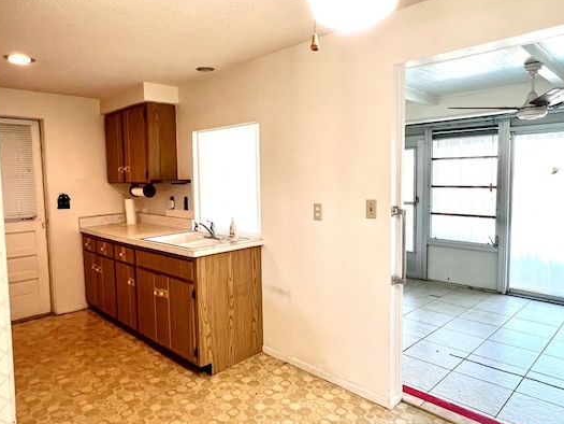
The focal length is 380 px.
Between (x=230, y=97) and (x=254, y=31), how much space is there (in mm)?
883

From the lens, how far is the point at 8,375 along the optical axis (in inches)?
60.9

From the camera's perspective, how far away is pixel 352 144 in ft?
7.92

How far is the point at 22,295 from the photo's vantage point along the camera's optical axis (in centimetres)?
385

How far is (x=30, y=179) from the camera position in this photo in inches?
151

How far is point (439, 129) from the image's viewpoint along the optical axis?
5.21 metres

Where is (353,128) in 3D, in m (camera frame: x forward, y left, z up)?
(2.40, -0.44, 0.52)

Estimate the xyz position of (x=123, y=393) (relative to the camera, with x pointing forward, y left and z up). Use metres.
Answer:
(2.51, 1.06, -1.20)

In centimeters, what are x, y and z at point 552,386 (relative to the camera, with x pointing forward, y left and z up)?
(267, -180, -117)

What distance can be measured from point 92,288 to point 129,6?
3034mm

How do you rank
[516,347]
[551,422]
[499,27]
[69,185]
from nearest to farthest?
[499,27], [551,422], [516,347], [69,185]

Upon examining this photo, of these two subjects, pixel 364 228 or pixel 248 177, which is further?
pixel 248 177

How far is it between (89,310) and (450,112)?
15.6 ft

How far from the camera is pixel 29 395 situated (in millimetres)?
2469

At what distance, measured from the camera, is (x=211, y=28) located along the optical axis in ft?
7.42

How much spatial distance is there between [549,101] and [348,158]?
1952 mm

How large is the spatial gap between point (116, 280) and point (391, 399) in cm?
254

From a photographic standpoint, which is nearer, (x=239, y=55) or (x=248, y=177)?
(x=239, y=55)

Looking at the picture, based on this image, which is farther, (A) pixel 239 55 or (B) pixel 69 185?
(B) pixel 69 185

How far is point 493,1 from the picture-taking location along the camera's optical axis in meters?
1.85

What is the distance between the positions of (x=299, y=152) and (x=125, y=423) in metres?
2.01

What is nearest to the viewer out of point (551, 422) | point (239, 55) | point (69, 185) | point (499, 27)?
point (499, 27)

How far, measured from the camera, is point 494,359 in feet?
10.0
